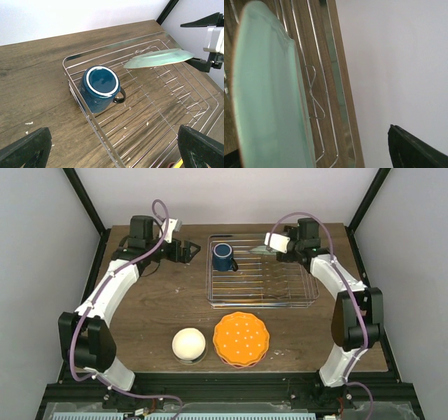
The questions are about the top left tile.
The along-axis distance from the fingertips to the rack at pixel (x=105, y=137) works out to 0.10 meters.
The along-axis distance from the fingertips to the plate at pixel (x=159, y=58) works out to 0.26 meters.
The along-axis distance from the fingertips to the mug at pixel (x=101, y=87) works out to 0.18 meters.
